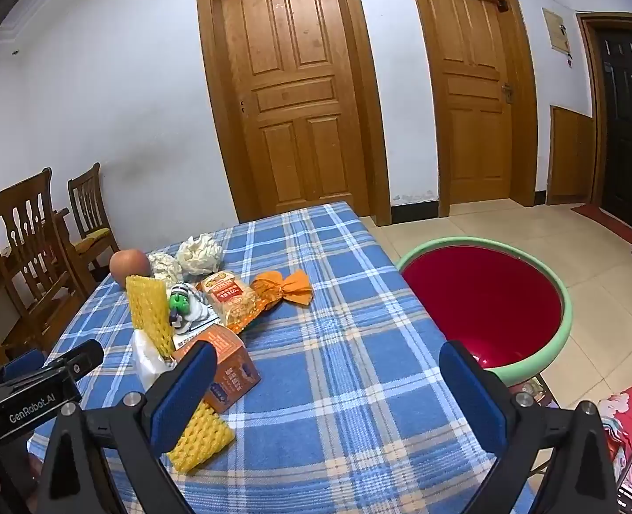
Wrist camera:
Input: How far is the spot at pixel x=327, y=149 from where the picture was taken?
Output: 1.72 metres
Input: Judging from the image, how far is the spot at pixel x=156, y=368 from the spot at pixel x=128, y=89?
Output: 1.89 metres
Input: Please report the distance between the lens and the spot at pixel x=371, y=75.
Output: 1.29 metres
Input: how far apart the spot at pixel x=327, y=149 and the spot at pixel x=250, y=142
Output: 0.53 metres
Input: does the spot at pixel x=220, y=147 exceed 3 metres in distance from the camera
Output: no
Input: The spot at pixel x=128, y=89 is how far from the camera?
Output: 1.18 metres
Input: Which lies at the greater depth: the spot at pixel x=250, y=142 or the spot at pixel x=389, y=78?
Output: the spot at pixel x=250, y=142
